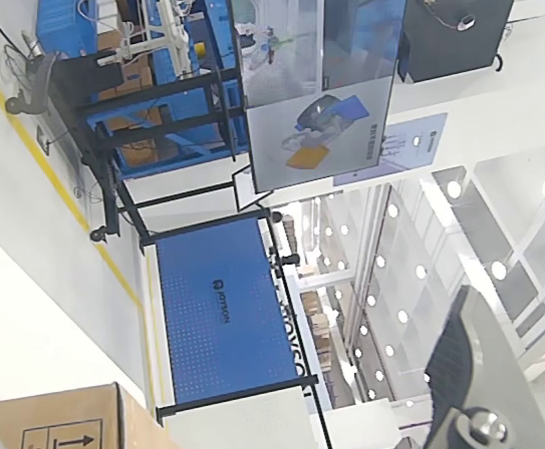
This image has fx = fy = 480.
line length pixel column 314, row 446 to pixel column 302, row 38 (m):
2.40
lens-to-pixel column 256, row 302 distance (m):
3.66
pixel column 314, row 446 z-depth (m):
3.01
